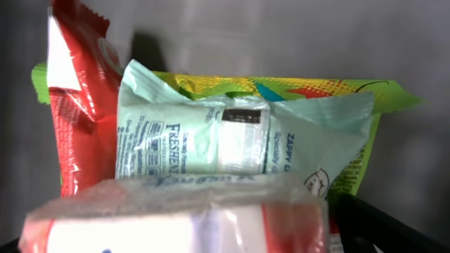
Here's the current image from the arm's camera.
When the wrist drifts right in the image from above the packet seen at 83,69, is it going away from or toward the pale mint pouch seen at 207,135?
Toward.
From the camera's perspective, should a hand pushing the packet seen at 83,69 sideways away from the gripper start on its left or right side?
Right.
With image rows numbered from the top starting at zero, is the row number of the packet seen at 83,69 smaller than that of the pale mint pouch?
Yes.
